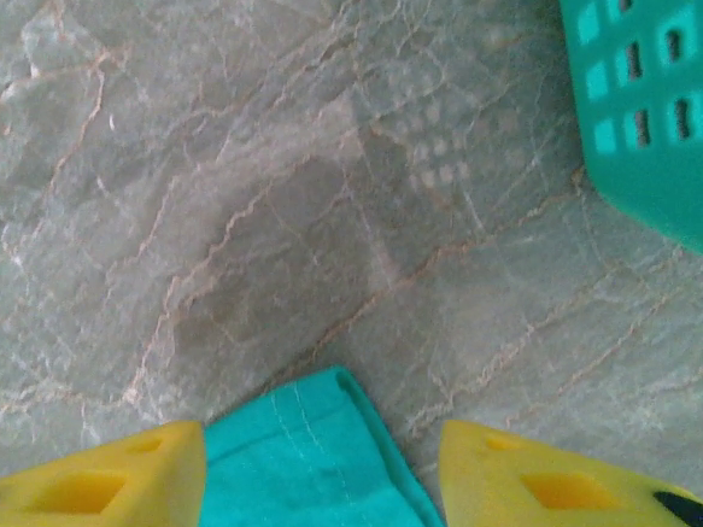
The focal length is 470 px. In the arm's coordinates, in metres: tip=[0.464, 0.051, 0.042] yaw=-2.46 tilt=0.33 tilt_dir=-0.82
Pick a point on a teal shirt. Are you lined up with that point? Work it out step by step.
Teal shirt: pixel (305, 482)
Spot straight below the gripper: (325, 398)
Offset right in the picture ≈ -0.005 m
Offset up in the picture ≈ -0.023 m
Picture right, in the arm's axes = (cos(yaw), sin(yaw)) = (cos(-2.46), sin(-2.46)) = (-0.777, -0.630)
Picture up, in the arm's axes = (-sin(yaw), cos(yaw)) = (0.630, -0.777)
Move = offset right × picture right + offset up × picture up = -0.005 × (-0.777, -0.630) + (-0.023) × (0.630, -0.777) = (-0.011, 0.021) m
New position = tip + move = (0.464, 0.051) + (-0.011, 0.021) = (0.453, 0.072) m
Length of the move = √((-0.011)² + 0.021²) = 0.024 m
Lined up (within 0.02 m)? 0.024 ≥ 0.02, so no
